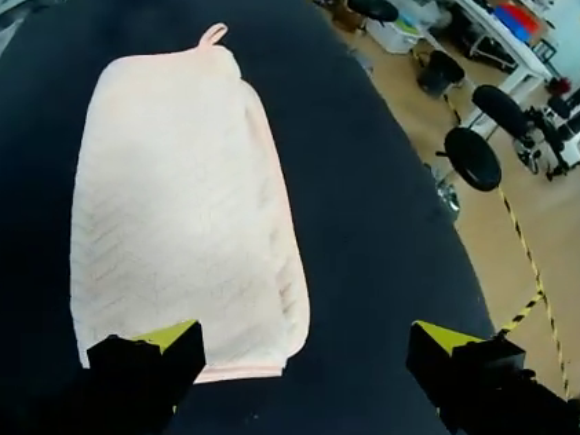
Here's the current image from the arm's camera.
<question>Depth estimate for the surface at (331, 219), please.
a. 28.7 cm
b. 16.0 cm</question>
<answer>a.</answer>
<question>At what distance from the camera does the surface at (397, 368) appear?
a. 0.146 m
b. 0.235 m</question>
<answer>b.</answer>
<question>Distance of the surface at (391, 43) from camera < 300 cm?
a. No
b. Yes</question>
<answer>b.</answer>
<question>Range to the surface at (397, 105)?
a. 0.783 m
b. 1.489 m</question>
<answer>b.</answer>
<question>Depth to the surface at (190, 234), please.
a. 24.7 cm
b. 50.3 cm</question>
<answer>a.</answer>
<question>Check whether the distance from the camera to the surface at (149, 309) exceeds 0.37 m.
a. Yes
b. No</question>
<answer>b.</answer>
